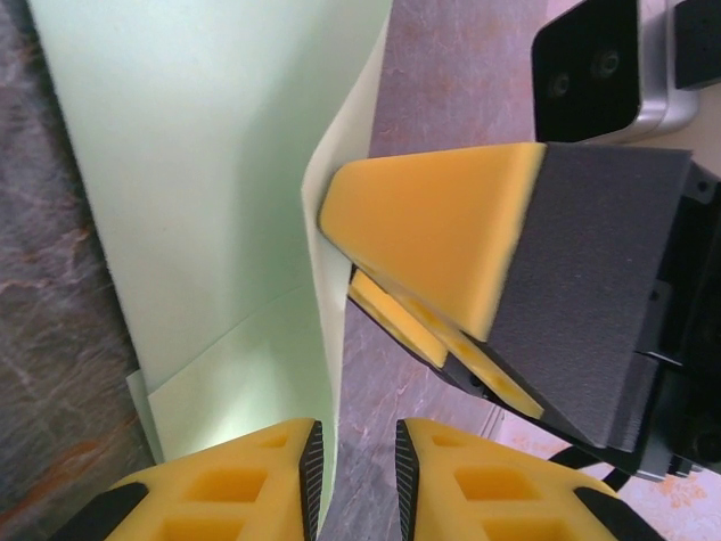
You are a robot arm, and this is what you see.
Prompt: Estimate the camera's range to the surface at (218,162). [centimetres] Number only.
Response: 8.9

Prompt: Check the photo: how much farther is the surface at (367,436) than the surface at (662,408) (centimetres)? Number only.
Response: 9.3

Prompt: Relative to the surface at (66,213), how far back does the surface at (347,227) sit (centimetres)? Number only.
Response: 2.0

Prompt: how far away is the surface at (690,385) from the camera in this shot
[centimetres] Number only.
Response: 9.7

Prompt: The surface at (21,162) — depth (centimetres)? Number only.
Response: 6.0

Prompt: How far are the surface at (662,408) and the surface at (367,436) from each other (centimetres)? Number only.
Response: 11.9

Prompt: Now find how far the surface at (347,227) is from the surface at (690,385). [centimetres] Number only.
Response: 8.2

